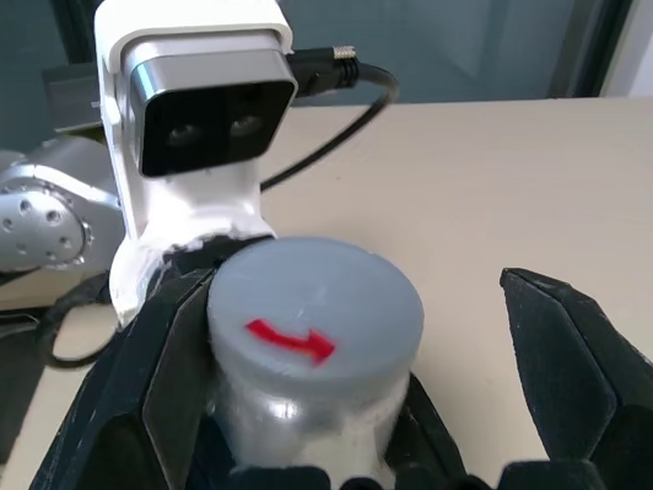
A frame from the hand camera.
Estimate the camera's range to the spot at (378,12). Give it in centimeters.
About 107.8 cm.
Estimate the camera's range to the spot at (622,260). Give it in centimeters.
About 38.7 cm.
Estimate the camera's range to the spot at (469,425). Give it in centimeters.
About 27.0 cm.
